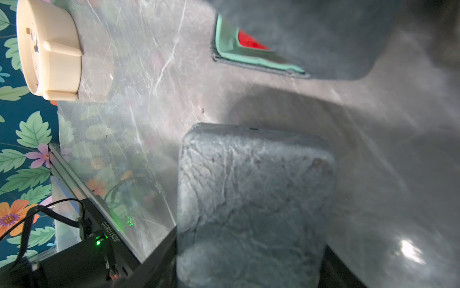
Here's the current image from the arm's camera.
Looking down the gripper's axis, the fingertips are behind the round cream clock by 16.3 cm.
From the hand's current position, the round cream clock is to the left.
